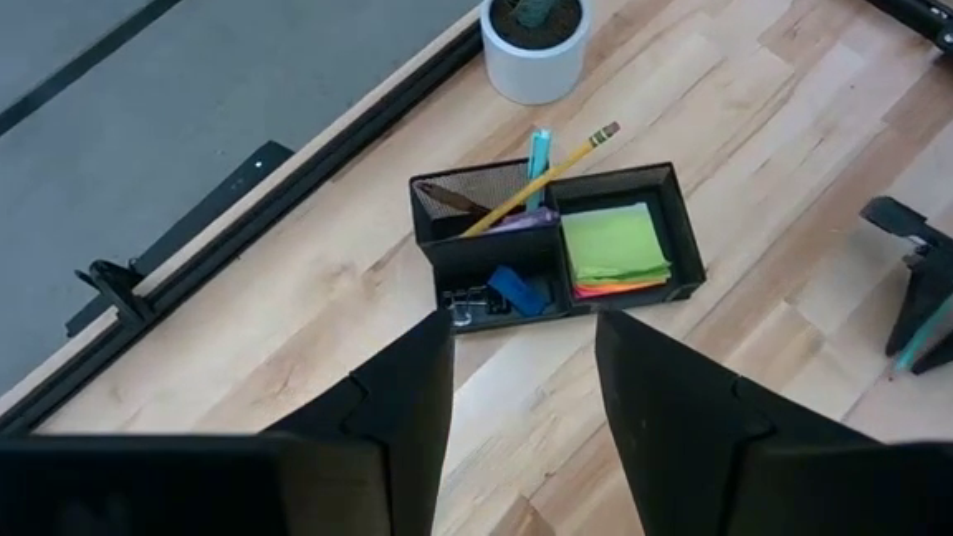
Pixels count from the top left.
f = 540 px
Question: Report the depth value at the yellow pencil.
[A] 14 in
[B] 24 in
Answer: A

Question: Report the depth value at the blue eraser at [518, 293].
[A] 28 in
[B] 73 in
[C] 45 in
[D] 17 in
Answer: D

Question: What planar nudge makes the fingers point straight at the yellow pencil?
[A] 3 in right / 0 in up
[B] 3 in left / 0 in up
Answer: A

